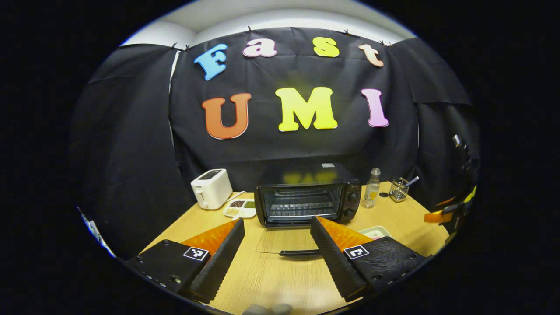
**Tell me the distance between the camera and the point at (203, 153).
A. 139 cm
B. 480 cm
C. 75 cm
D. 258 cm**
C

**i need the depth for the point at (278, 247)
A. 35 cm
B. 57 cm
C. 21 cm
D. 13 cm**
A

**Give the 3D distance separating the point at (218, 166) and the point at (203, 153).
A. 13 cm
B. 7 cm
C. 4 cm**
A

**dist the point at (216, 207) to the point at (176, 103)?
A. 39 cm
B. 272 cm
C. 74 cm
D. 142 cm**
C

